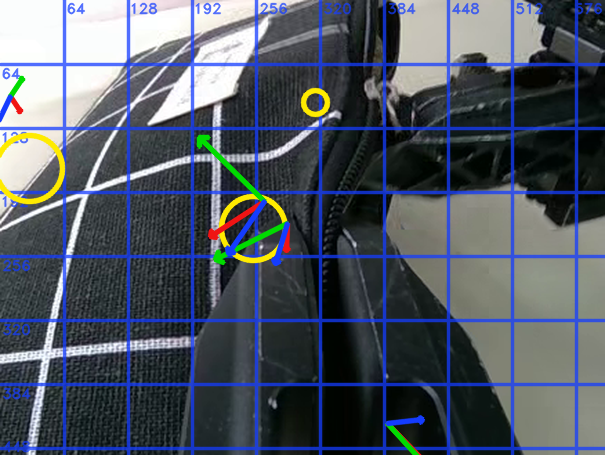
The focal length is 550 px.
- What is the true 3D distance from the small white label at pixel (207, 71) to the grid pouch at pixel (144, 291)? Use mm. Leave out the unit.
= 81
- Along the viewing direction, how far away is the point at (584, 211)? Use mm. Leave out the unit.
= 164
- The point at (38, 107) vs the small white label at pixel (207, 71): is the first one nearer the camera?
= No.
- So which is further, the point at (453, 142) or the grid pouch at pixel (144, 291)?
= point at (453, 142)
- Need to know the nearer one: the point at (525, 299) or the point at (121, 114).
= point at (121, 114)
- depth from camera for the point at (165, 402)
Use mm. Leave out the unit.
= 89
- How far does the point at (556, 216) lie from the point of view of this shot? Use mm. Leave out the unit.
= 167
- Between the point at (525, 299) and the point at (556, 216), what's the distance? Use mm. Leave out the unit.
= 83
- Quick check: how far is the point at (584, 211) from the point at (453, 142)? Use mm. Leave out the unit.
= 53
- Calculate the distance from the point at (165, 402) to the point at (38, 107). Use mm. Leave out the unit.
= 160
